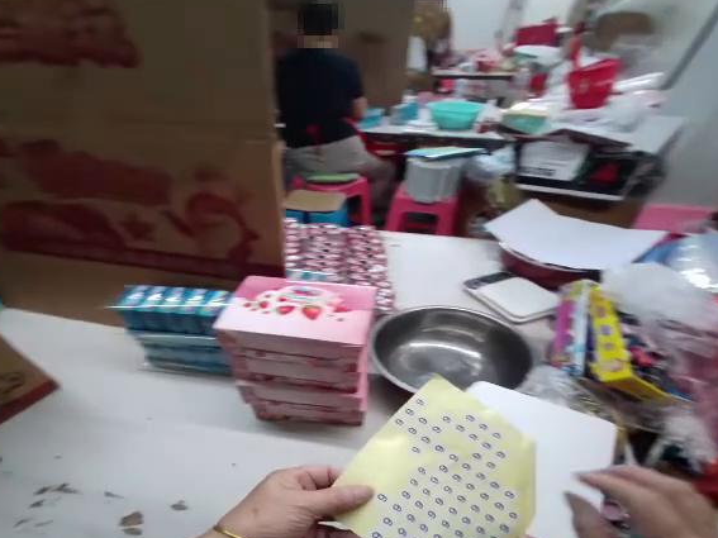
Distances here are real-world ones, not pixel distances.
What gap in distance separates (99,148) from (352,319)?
18.11 inches

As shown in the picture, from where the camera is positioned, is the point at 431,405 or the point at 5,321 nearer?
the point at 431,405

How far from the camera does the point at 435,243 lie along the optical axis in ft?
3.963

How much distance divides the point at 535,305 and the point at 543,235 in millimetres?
240

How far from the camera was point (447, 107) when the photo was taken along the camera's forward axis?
2640mm

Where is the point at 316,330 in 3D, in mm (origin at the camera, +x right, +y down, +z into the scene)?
(-52, 100, 478)

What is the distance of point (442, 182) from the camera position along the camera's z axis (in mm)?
2053

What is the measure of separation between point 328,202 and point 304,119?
750mm

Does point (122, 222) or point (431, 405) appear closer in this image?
point (431, 405)

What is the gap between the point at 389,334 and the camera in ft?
2.306

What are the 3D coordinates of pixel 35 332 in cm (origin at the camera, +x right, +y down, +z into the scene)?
(-69.9, 17.4, 78.5)

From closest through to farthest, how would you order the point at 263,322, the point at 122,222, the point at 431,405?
1. the point at 431,405
2. the point at 263,322
3. the point at 122,222

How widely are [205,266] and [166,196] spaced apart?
0.164m

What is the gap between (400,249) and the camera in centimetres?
118.7

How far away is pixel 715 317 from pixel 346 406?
0.534 m

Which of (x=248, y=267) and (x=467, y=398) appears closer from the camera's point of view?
(x=467, y=398)

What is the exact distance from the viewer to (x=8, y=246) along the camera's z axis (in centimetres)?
78.3

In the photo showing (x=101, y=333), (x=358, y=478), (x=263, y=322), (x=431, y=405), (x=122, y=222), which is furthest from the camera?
(x=101, y=333)

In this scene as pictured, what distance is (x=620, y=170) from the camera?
54.18 inches

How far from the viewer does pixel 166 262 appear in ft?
2.369

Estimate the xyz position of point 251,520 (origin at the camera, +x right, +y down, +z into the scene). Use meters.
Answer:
(-0.066, 0.206, 0.203)

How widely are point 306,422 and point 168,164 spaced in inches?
21.78

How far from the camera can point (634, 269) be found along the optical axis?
682 millimetres
